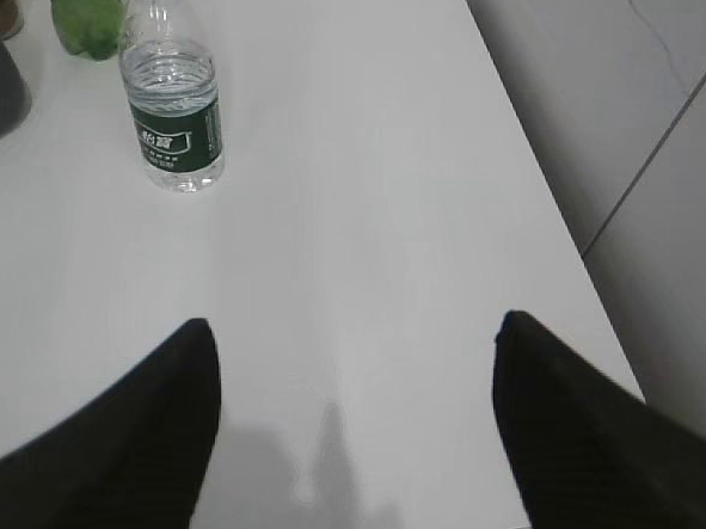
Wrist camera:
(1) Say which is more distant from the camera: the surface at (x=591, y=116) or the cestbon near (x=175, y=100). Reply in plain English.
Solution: Between the surface at (x=591, y=116) and the cestbon near (x=175, y=100), the greater distance from the camera belongs to the surface at (x=591, y=116).
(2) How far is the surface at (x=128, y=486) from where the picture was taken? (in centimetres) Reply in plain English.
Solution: Seen from the camera, the surface at (x=128, y=486) lies at a depth of 7.8 centimetres.
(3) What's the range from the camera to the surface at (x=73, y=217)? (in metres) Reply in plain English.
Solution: Looking through the camera, the surface at (x=73, y=217) is about 0.428 metres away.
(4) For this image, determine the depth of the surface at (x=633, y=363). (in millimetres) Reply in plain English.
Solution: The camera sees the surface at (x=633, y=363) at a depth of 458 millimetres.
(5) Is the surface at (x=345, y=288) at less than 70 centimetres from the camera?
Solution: Yep.
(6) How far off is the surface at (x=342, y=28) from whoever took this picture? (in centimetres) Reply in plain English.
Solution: Seen from the camera, the surface at (x=342, y=28) lies at a depth of 58.2 centimetres.
